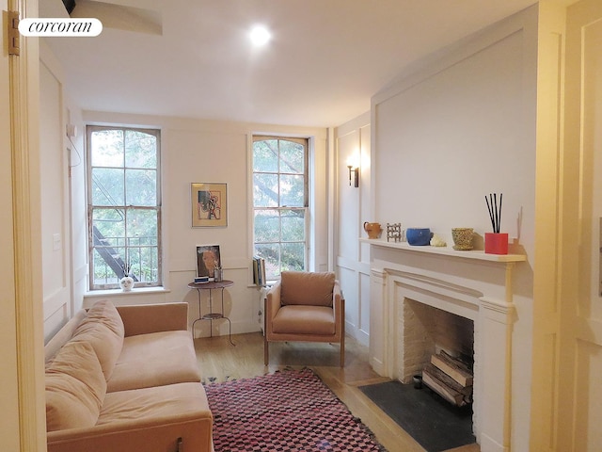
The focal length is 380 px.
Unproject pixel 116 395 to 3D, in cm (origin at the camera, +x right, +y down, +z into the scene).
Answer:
(-103, 94, 212)

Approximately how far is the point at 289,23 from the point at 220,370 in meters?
2.90

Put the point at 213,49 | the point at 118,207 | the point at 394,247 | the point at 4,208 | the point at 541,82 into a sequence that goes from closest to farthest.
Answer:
the point at 4,208
the point at 541,82
the point at 213,49
the point at 394,247
the point at 118,207

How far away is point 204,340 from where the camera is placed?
437 cm

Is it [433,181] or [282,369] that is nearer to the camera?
[433,181]

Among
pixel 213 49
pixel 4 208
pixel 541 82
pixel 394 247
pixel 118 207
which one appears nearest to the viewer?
pixel 4 208

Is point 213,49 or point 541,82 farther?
point 213,49

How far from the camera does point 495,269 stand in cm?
220

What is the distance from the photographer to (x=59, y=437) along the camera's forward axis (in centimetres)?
144

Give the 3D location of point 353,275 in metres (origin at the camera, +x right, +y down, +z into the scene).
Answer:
(0.61, 0.57, 4.40)

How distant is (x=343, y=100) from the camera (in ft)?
12.0

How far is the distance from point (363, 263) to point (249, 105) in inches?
80.3

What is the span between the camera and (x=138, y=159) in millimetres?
4355

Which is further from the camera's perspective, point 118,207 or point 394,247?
point 118,207

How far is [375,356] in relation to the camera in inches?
137

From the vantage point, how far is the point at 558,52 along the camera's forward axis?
204 centimetres

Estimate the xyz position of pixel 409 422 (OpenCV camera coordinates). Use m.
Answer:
(0.75, 1.35, 2.62)

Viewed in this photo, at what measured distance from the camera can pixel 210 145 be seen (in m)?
4.47

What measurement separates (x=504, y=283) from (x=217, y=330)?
3.32m

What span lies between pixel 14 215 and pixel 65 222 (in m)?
2.46

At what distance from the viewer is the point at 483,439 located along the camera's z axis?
2299 millimetres

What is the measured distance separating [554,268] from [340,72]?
197cm

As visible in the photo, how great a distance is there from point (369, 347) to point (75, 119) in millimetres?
3651
